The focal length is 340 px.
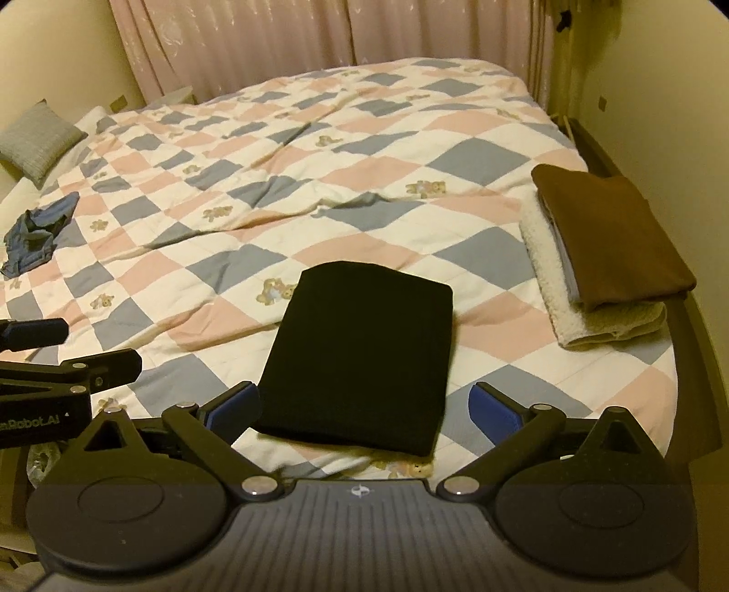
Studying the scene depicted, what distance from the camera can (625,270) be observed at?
348 mm

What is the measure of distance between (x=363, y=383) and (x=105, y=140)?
153.3 cm

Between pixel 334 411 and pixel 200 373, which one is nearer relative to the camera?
pixel 334 411

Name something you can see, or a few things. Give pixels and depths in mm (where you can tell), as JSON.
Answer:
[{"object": "checkered quilt", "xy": [319, 160], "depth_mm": 769}, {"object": "grey pillow", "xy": [39, 137]}, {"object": "crumpled blue denim garment", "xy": [37, 237]}, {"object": "cream fleece", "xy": [570, 310], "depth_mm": 412}, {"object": "black garment", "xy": [365, 360], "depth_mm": 416}]

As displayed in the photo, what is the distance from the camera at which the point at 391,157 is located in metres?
0.713

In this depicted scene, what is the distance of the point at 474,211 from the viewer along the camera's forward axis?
0.593m

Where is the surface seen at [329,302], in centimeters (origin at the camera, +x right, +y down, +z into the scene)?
(-4.7, -1.2, 46.4)

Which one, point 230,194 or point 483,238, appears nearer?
point 483,238

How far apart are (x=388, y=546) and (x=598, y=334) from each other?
1.629 ft

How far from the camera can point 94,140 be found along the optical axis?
1055mm

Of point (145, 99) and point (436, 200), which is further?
point (145, 99)

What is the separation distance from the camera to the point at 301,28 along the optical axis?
4.503 ft

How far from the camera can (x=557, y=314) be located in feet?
1.406

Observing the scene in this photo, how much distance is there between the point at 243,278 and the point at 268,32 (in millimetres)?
1749

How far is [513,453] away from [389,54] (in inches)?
80.61

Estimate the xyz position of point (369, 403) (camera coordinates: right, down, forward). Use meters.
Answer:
(0.006, 0.108, 0.388)

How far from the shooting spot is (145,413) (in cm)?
42.7

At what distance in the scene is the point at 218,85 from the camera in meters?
1.651
